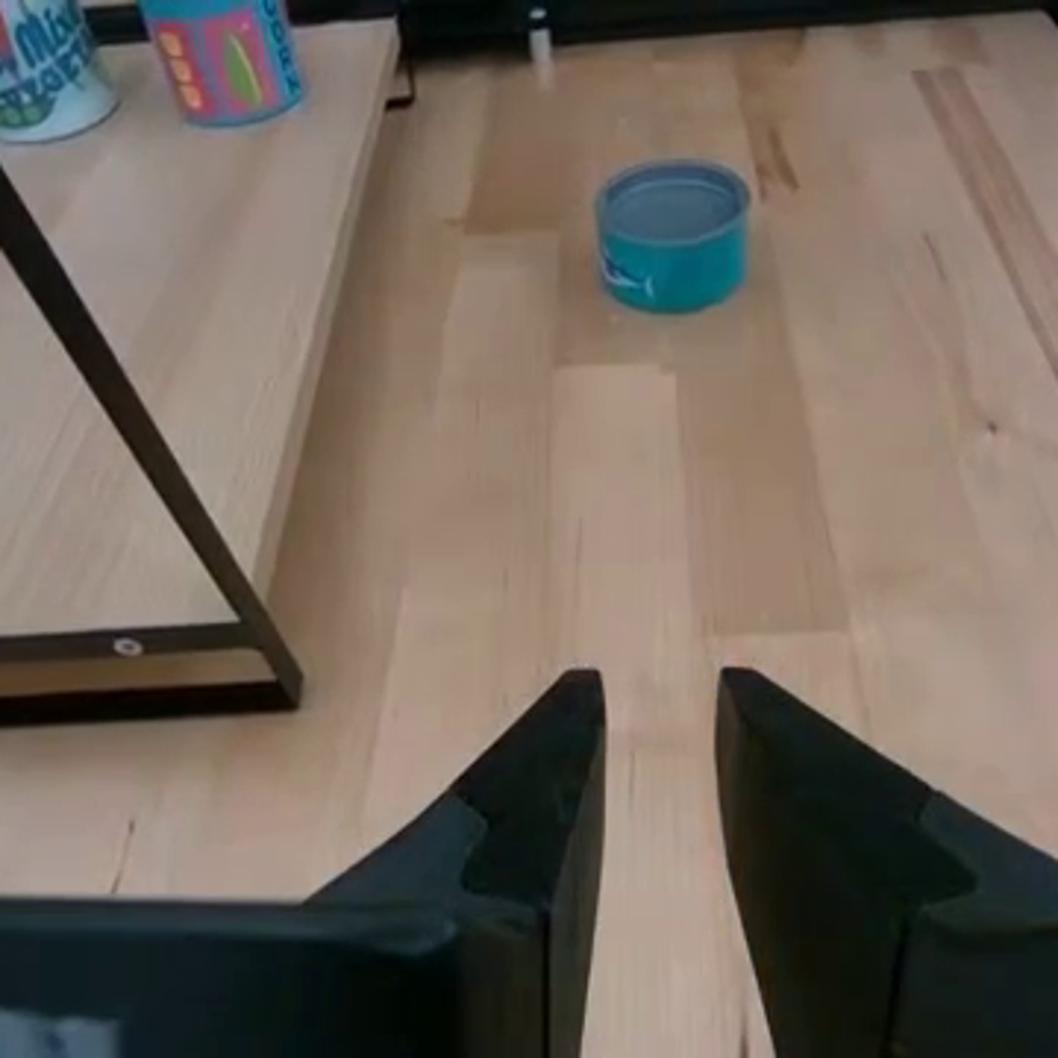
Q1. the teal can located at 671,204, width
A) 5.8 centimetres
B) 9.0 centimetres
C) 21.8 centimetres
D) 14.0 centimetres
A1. A

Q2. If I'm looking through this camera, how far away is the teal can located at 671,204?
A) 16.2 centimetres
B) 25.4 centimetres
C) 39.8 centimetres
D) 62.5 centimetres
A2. C

